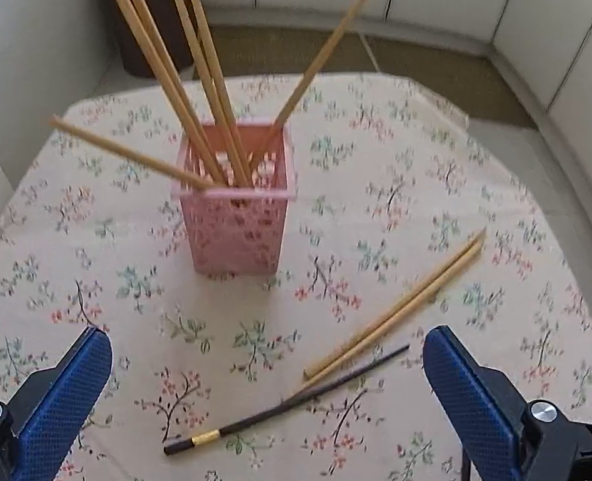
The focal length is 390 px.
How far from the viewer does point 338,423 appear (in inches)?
10.08

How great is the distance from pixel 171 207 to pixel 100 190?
0.08 meters

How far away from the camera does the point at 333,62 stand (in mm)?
992

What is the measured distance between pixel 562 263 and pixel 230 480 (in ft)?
1.29

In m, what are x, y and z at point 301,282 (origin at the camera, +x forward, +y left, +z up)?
(0.317, -0.005, -0.034)

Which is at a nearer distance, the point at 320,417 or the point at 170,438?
the point at 170,438

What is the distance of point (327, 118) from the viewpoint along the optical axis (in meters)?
0.42

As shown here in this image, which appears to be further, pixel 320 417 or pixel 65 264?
pixel 65 264

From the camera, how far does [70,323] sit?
0.877 ft

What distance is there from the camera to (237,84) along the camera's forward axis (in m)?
0.44

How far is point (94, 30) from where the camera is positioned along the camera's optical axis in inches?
29.80

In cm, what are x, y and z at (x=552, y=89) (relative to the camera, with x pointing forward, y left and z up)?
(84.4, -72.8, 41.0)

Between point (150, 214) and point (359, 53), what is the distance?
3.067ft

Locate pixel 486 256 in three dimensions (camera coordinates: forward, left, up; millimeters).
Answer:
(354, -190, -17)

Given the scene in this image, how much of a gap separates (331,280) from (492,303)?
15.6cm

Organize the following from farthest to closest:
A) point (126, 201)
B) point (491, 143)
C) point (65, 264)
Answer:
point (491, 143)
point (126, 201)
point (65, 264)

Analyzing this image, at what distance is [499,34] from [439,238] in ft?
3.67

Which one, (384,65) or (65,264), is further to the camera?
(384,65)

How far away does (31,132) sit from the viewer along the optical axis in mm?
557

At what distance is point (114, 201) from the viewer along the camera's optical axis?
1.115 ft

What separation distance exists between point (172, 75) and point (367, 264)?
22.0 centimetres

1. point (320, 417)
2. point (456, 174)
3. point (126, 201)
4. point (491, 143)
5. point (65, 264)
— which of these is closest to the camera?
point (320, 417)

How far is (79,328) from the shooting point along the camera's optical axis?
10.47 inches
